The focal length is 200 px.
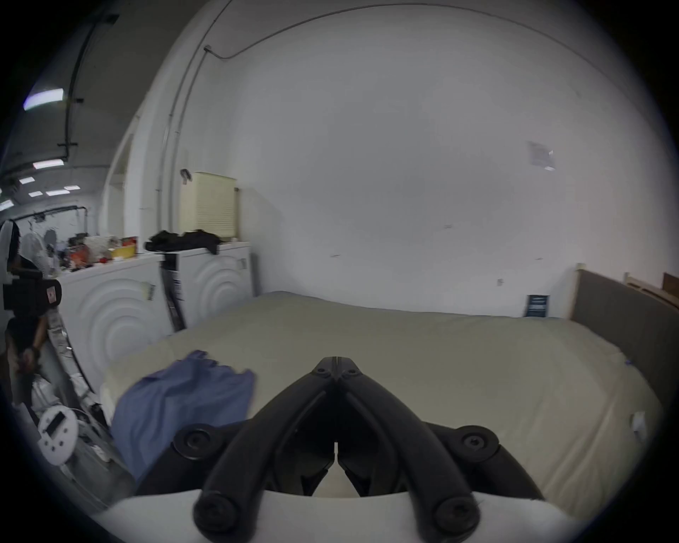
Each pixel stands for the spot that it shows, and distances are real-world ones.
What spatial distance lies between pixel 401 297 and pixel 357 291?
26.4cm

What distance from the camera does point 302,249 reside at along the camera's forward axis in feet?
4.203

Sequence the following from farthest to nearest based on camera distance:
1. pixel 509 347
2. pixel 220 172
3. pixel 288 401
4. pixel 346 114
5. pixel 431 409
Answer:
pixel 220 172 → pixel 346 114 → pixel 509 347 → pixel 431 409 → pixel 288 401

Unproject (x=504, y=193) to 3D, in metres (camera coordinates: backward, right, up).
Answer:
(-0.800, 0.901, 0.430)

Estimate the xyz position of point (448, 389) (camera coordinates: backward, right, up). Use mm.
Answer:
(-433, 296, -318)

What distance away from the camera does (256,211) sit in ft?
4.467

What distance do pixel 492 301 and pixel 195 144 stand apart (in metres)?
2.703

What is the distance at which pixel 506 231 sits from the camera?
834mm

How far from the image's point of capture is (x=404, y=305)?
110.7cm

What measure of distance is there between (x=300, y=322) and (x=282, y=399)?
0.843 meters

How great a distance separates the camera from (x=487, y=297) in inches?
36.49

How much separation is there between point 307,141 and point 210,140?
1.173m

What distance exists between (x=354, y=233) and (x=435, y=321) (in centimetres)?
64.6

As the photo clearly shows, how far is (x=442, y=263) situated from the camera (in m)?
0.996

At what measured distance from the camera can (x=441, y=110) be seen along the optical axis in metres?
0.821

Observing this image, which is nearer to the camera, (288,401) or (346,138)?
(288,401)

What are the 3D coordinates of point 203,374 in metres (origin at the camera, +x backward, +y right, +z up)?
(-0.457, -0.404, -0.304)

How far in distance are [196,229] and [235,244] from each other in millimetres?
283

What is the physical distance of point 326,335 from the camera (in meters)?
0.762

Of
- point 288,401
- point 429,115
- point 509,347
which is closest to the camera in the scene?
point 288,401

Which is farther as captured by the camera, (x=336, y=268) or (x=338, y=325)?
(x=336, y=268)

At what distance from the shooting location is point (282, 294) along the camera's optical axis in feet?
4.070

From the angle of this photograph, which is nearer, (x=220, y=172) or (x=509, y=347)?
(x=509, y=347)
